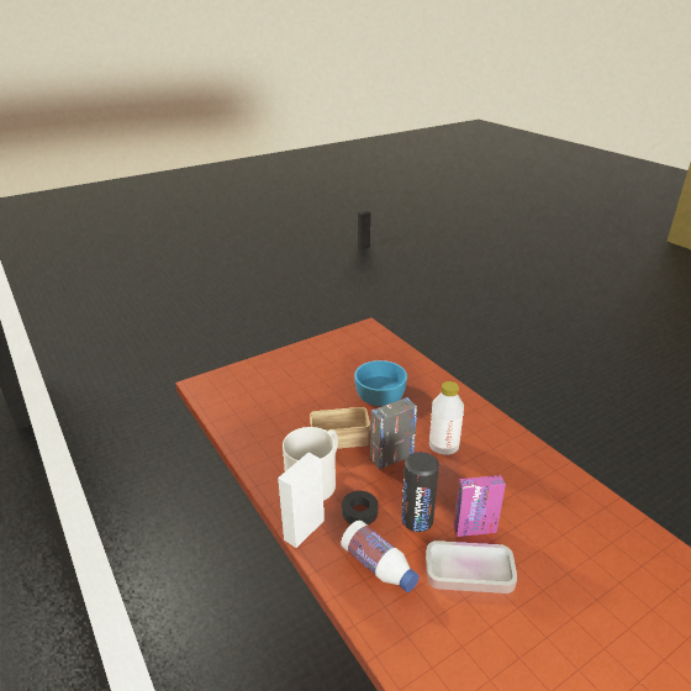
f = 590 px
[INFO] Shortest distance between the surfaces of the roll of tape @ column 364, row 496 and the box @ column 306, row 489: 0.03 m
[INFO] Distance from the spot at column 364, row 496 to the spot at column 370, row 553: 0.14 m
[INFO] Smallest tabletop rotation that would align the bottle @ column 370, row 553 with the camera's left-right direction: 46 degrees
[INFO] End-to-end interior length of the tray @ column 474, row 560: 0.12 m
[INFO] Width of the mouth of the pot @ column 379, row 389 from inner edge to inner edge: 0.10 m
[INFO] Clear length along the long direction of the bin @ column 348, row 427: 0.11 m
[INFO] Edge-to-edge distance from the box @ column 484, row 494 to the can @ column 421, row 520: 0.03 m
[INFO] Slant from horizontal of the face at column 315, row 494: 90 degrees
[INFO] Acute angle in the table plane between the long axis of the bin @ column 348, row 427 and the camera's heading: 83 degrees
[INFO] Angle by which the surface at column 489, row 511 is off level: 90 degrees
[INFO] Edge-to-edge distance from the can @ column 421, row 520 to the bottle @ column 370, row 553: 0.06 m
